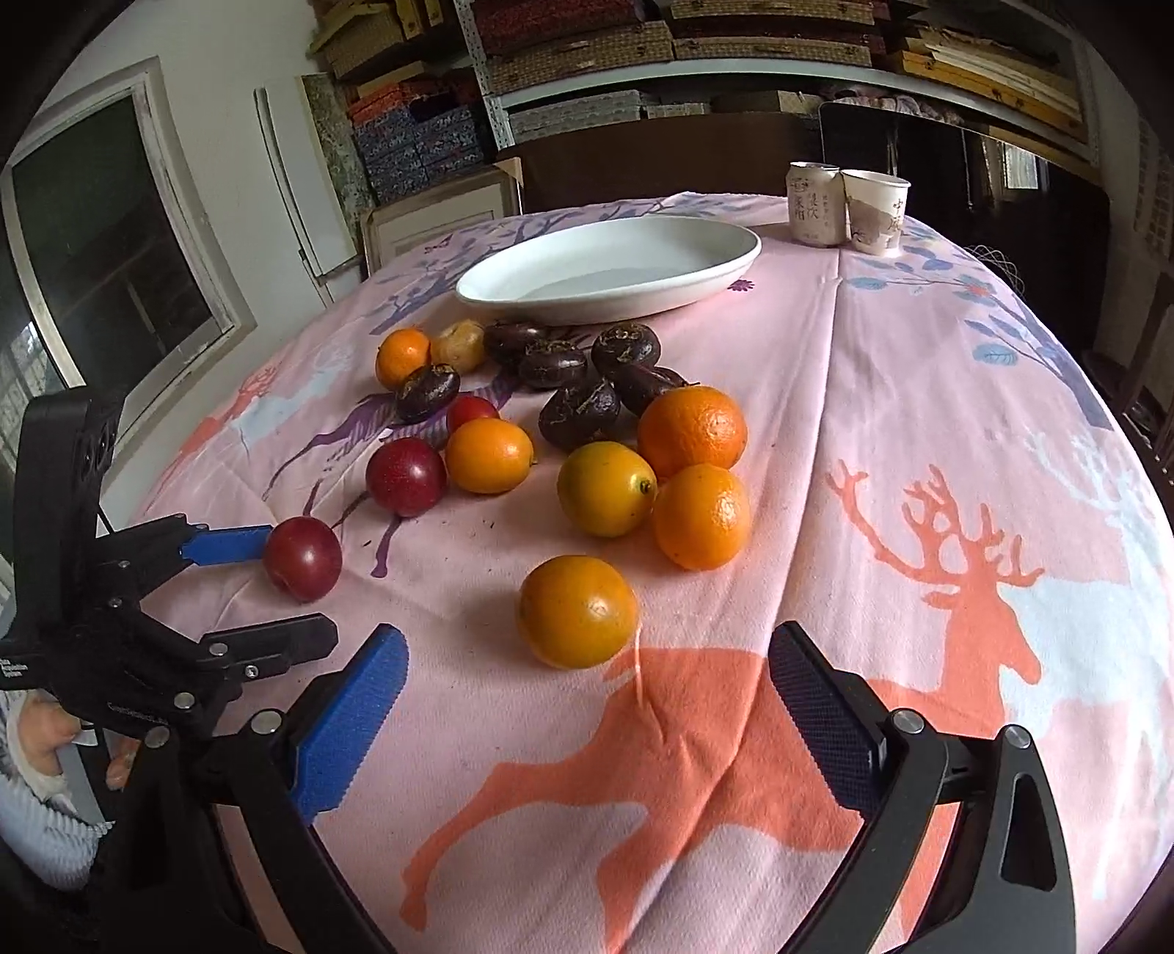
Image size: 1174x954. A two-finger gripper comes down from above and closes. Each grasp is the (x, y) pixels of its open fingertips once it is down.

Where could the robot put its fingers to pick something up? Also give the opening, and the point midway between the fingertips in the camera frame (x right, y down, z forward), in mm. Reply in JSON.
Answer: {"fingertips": [[506, 636], [657, 611]], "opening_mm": 51, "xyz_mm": [-3, 40, 144]}

